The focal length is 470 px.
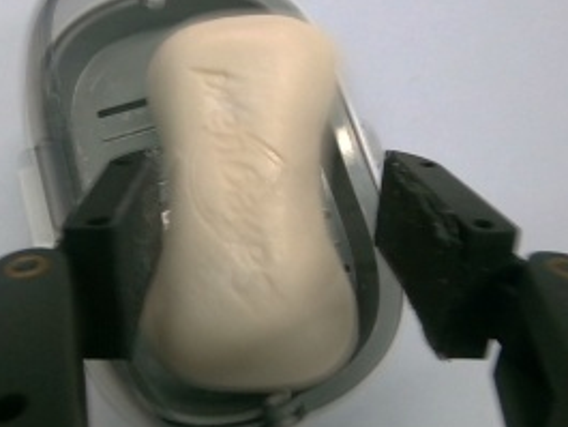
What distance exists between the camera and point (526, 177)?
189 mm

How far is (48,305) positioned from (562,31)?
225mm

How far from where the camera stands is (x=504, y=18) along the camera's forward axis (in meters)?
0.20

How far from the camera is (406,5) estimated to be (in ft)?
0.63

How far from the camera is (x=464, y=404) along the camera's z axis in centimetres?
16.9

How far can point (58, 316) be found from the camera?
6.1cm

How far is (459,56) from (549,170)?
0.187ft

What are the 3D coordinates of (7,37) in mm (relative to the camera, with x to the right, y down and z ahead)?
(-102, -65, 160)

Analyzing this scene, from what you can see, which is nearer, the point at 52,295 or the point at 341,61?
the point at 52,295

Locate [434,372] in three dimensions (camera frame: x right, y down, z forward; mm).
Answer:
(52, 55, 169)

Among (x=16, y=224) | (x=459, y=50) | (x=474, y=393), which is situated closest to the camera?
(x=16, y=224)

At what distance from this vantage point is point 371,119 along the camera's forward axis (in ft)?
0.59

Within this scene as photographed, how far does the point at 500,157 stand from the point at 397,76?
51 millimetres

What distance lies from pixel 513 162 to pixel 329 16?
0.303 feet

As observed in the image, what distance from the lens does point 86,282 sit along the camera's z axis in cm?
7.4

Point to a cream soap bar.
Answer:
(251, 219)

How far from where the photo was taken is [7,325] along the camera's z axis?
0.06 meters

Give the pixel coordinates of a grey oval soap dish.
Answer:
[54, 101]

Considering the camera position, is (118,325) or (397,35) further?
(397,35)
